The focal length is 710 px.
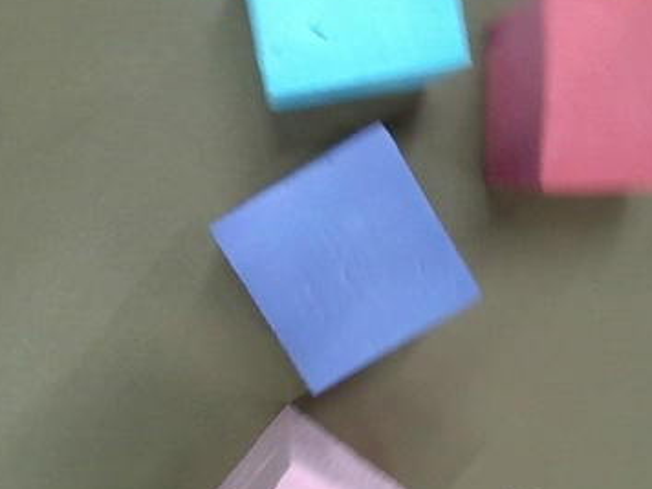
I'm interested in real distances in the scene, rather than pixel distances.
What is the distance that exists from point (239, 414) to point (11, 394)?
0.283 ft

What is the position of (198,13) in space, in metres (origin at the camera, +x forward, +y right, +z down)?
(0.257, -0.046, -0.083)

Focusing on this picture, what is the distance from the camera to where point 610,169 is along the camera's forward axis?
21.2 cm

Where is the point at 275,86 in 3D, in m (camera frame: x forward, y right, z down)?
(0.204, -0.014, -0.045)

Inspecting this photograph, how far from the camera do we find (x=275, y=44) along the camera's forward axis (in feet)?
0.66

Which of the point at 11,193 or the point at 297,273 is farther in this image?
the point at 11,193

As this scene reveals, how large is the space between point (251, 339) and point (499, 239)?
0.10 m

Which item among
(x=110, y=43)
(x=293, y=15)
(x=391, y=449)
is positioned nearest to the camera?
(x=293, y=15)

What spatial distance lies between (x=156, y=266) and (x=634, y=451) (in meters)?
0.20

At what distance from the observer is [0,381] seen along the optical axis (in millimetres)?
269

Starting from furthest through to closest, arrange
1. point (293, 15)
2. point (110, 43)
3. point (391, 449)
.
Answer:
point (391, 449)
point (110, 43)
point (293, 15)

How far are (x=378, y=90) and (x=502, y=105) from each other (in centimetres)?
4.4

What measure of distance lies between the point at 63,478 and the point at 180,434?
0.159ft

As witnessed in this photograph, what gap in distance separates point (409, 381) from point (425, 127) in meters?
0.10

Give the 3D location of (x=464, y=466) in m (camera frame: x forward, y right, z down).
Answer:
(0.281, 0.055, 0.089)

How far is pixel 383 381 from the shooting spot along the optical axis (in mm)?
276

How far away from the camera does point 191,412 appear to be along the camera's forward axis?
0.27m

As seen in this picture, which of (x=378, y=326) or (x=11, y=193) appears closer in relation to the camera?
(x=378, y=326)

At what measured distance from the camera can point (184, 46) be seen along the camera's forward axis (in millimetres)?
258

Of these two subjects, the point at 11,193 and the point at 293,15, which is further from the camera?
the point at 11,193

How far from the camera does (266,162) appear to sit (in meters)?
0.26

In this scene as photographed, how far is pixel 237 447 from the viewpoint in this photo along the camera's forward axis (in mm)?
277

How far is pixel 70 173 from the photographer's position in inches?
10.29
